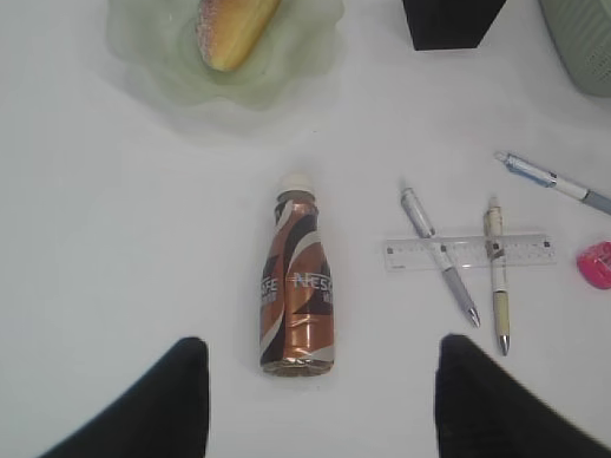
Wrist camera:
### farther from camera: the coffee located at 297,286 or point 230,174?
Point 230,174

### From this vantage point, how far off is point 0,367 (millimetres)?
Approximately 440 mm

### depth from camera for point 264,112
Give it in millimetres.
Approximately 555 mm

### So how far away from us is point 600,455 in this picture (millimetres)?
Approximately 77 mm

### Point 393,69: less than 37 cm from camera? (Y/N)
N

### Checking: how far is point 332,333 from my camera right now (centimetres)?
Approximately 44.1 cm

